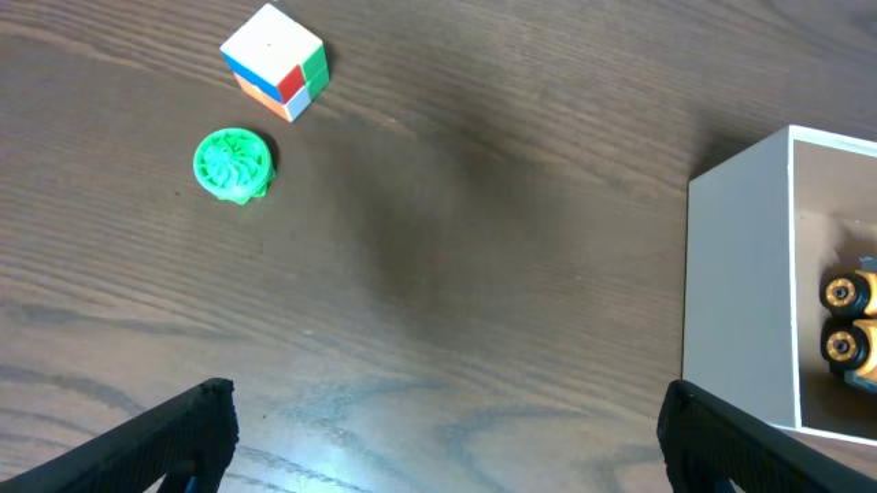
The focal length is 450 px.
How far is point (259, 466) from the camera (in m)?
0.293
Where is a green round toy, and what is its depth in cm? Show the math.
Location: (233, 165)
Opposite edges: (198, 146), (268, 181)
Apparent size = √((268 - 198)² + (181 - 146)²) = 78 px
True size ≈ 5.5 cm
Distance = focal length × true size / apparent size = 450 × 5.5 / 78 = 31.7 cm
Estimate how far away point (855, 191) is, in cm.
33.4
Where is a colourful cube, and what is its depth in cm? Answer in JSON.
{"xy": [272, 52], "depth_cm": 30.6}
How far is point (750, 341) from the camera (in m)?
0.277
